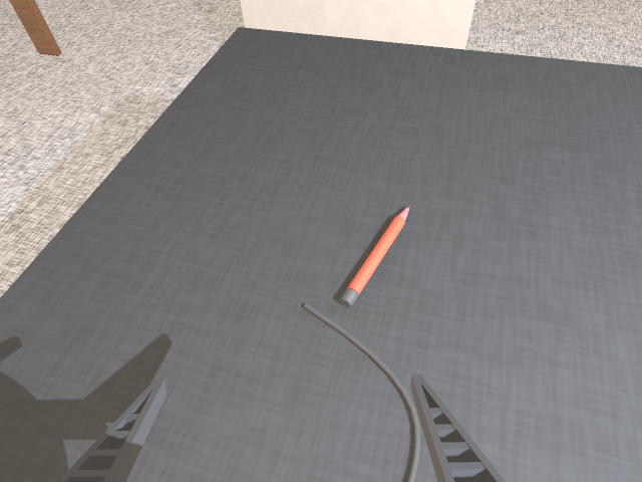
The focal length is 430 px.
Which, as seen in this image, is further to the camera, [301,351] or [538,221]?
[538,221]

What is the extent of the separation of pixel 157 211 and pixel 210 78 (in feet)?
0.855

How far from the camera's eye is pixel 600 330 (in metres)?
0.353

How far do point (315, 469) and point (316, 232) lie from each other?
213mm

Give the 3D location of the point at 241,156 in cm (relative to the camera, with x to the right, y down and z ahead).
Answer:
(-9.4, -10.0, 51.3)

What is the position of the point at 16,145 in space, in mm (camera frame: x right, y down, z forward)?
(-1426, -449, 2038)

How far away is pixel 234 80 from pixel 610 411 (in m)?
0.571

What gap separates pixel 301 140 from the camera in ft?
1.729

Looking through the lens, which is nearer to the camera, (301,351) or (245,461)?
(245,461)

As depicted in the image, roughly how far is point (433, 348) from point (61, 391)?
296 millimetres

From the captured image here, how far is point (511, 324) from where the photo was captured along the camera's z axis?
0.360 metres

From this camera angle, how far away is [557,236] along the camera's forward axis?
0.417 metres

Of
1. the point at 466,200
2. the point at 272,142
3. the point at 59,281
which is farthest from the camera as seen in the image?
the point at 272,142

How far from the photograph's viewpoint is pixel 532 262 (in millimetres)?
399

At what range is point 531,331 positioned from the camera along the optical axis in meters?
0.355

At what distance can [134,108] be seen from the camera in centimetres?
218.6

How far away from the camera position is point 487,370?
0.337m

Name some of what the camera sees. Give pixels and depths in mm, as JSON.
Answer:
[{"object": "marker", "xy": [373, 259], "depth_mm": 394}]
